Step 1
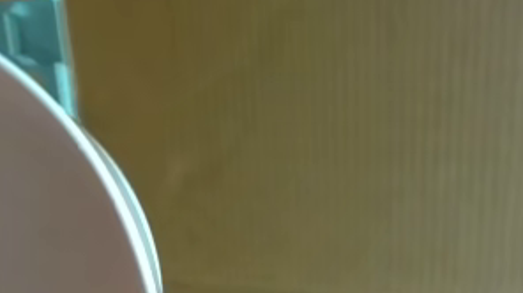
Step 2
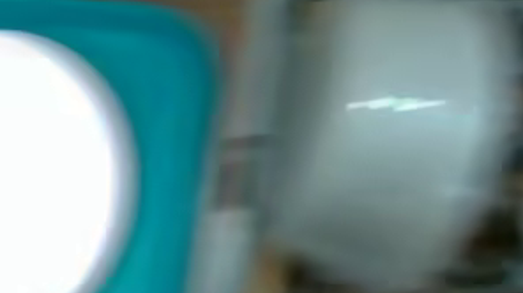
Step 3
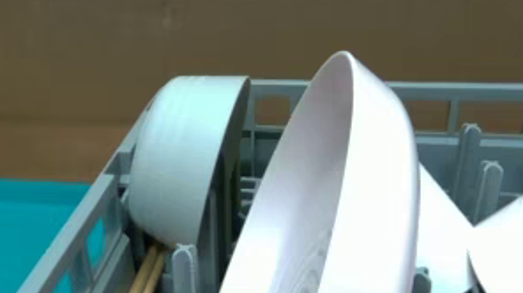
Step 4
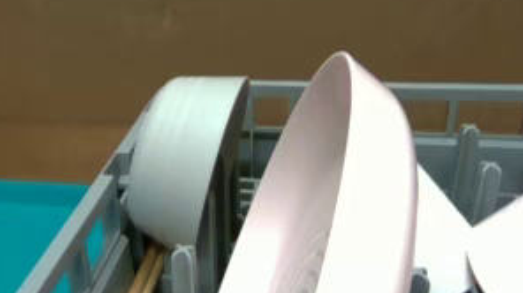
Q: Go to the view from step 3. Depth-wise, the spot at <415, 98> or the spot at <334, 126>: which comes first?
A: spot at <334, 126>
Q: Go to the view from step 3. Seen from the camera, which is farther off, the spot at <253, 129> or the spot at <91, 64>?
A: spot at <91, 64>
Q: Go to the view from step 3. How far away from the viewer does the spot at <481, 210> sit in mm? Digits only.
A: 431
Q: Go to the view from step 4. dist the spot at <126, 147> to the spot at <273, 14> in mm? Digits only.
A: 277
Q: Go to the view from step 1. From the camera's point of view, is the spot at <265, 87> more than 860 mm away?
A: Nope.
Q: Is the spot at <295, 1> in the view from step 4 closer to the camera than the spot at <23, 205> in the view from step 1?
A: Nope.
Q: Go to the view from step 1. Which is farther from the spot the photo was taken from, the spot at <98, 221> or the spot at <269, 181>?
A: spot at <269, 181>
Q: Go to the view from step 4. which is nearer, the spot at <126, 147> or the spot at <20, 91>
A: spot at <126, 147>
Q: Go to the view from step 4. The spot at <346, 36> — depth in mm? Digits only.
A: 585
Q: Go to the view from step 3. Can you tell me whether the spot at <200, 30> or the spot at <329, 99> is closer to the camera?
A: spot at <329, 99>
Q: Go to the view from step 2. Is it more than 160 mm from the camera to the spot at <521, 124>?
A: Yep.
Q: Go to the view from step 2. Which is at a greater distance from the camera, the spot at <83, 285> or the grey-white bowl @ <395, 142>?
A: spot at <83, 285>
